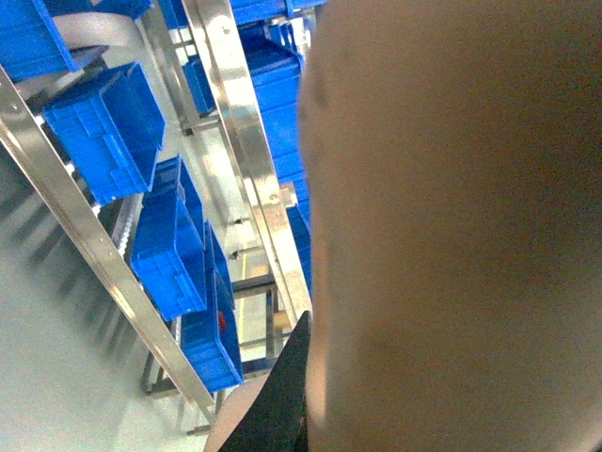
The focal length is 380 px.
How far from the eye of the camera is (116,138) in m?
1.100

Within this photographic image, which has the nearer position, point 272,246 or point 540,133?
point 540,133

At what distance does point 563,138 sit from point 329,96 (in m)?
0.029

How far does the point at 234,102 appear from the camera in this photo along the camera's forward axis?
95.2 centimetres

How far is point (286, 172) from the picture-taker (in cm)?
113.7

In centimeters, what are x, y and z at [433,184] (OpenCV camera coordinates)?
(1.4, -0.6, 4.4)

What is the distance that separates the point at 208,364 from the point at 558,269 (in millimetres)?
1696

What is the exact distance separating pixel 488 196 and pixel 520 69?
13 mm

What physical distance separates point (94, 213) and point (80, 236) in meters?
0.097

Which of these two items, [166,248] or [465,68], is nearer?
[465,68]

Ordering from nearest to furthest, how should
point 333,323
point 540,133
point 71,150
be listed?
point 540,133
point 333,323
point 71,150

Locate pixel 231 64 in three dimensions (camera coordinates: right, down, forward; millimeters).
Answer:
(-184, -405, 911)

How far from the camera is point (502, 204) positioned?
0.136ft

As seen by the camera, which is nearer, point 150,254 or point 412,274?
point 412,274

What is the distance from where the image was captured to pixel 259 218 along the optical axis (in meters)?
1.102

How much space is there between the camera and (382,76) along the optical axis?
4.5cm

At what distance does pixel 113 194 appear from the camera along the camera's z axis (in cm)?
118.4

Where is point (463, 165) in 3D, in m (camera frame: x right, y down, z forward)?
(0.017, -0.008, 0.042)

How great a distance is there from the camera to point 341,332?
0.059 m

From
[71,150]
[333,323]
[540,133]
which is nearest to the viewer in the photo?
[540,133]

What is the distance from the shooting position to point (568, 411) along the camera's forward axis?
0.160ft

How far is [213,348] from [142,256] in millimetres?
500
